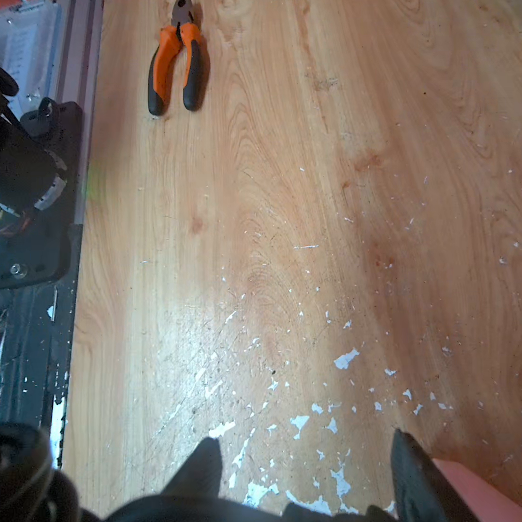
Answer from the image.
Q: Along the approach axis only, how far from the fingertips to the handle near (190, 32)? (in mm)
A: 366 mm.
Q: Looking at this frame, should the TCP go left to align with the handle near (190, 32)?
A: Yes.
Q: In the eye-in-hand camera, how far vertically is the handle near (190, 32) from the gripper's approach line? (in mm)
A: 153 mm up.
